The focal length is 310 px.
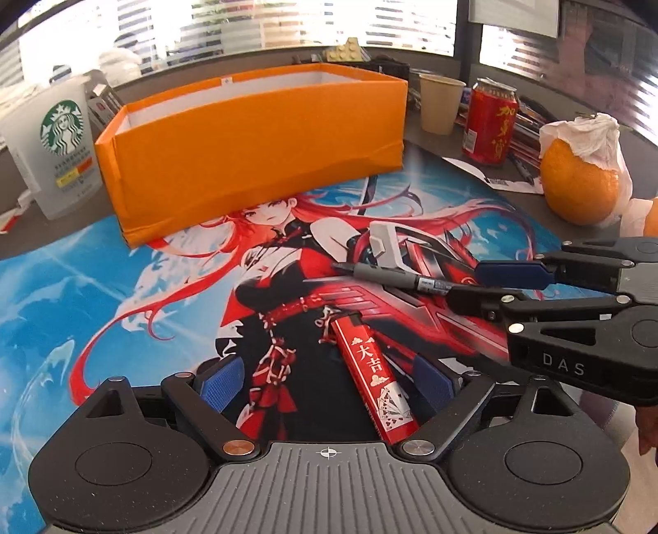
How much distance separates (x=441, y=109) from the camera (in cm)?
40.2

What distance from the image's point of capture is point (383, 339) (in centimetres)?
17.2

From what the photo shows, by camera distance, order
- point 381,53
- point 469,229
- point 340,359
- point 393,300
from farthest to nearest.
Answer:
point 381,53 → point 469,229 → point 393,300 → point 340,359

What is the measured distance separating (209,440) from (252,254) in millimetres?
175

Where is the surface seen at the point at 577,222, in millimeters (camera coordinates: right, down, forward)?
(273, -67, 252)

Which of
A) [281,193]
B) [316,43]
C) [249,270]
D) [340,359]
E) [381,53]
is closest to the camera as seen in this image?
[340,359]

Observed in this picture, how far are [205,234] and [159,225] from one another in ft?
0.142

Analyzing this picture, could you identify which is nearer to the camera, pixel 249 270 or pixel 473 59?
pixel 249 270

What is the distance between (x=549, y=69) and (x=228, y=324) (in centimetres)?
67.4

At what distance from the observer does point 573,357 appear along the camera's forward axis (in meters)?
0.085

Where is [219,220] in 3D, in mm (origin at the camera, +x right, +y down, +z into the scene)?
(-98, -56, 256)

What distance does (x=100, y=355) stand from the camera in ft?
0.522

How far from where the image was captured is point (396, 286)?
0.652ft

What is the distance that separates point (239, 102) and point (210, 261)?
0.124 metres

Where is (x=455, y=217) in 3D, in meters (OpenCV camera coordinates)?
(0.114, -0.060, 0.259)

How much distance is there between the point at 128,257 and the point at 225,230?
93 millimetres

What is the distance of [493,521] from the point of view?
3.5 cm

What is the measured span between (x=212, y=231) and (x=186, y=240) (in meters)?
0.024

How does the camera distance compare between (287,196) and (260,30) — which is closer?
(287,196)

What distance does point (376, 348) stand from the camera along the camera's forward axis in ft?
0.515

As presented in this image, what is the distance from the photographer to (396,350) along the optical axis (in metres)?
0.168

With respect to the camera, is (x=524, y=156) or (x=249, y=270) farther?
(x=524, y=156)

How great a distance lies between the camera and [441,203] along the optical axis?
274 millimetres
